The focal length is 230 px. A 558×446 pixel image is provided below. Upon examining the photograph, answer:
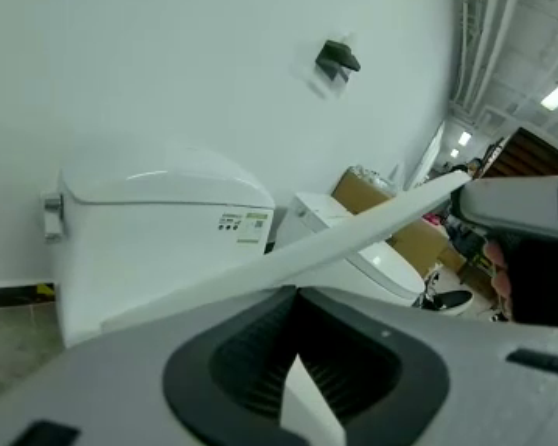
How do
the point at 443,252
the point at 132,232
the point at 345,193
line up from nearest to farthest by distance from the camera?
the point at 132,232 < the point at 345,193 < the point at 443,252

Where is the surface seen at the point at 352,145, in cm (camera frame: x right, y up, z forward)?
(46.2, 48.2, 136.4)

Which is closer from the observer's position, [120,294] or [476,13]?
[120,294]

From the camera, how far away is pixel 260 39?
51.6 cm

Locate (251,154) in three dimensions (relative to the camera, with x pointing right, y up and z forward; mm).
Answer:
(-104, 243, 812)

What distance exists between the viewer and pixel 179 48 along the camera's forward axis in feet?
1.351

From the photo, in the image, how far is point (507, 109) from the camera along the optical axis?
243.4 centimetres

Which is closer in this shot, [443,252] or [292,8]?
[292,8]

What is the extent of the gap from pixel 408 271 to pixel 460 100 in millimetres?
3957

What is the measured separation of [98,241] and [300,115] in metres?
0.801

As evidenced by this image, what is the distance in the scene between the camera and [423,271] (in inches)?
53.77

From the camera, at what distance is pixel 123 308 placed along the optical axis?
13.55 inches

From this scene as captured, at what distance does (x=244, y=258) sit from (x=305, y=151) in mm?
698

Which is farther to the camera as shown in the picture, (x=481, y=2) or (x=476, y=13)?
(x=476, y=13)

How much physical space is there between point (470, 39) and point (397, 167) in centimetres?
181.3

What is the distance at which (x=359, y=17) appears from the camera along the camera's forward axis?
2.205ft

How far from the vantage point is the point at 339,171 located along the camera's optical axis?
1487mm

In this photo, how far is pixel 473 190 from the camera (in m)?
0.102

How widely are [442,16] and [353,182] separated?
159.7 cm

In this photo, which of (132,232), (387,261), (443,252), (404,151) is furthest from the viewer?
(443,252)

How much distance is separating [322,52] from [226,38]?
0.407m

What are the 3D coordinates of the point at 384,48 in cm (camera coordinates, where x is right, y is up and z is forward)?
(55.4, 89.3, 92.4)

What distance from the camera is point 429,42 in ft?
4.144
